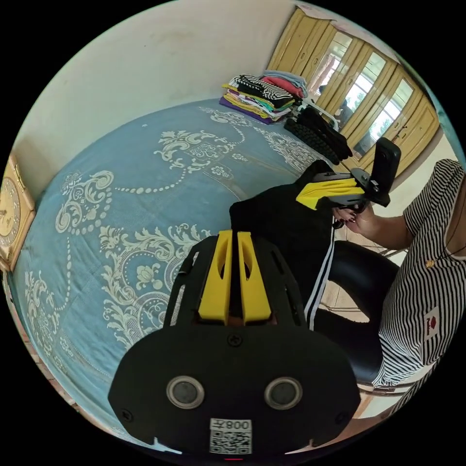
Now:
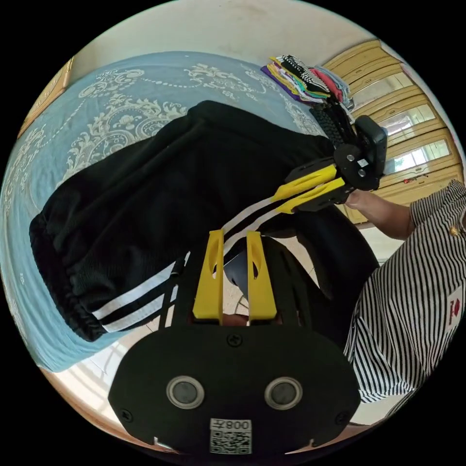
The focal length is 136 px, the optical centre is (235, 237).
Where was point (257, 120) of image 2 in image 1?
[269, 207]
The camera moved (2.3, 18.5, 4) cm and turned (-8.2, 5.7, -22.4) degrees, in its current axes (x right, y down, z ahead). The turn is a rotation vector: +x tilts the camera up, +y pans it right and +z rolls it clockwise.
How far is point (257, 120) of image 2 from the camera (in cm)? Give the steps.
In image 1: (269, 207)
Lens distortion: too large to triangulate
Estimated depth ≈ 23.7 cm
